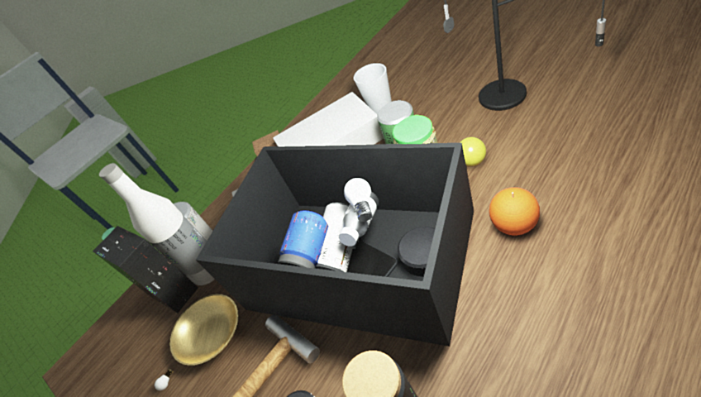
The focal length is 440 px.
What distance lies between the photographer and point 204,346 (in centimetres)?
78.5

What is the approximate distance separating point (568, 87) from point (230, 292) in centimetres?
80.6

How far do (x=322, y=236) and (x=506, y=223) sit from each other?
298 mm

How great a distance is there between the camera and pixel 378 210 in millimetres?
871

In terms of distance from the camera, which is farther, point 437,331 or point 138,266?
point 138,266

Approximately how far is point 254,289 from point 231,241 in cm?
9.6

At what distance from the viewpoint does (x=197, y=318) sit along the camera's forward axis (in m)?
0.82

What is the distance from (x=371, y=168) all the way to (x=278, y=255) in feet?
0.87

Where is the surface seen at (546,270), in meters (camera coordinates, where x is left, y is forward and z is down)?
(-0.306, 0.682, 0.113)

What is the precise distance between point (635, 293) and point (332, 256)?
0.45m

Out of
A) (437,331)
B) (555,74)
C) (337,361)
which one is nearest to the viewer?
(437,331)

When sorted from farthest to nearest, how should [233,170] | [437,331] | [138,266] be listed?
[233,170], [138,266], [437,331]

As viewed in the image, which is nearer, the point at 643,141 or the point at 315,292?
the point at 315,292

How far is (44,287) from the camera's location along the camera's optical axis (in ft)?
7.53

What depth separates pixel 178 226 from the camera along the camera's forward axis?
0.79 metres

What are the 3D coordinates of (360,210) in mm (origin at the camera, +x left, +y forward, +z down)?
(-16, 695, 19)

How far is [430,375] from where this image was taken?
63.4 centimetres

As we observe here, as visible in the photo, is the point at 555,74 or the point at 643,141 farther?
the point at 555,74

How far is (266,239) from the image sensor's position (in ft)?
2.78

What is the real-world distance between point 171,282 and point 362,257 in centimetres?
36.9

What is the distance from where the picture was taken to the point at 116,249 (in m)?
0.78

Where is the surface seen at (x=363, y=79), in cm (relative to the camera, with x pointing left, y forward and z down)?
(-3.1, 104.7, -28.4)

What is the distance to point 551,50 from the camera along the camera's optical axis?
3.396 ft
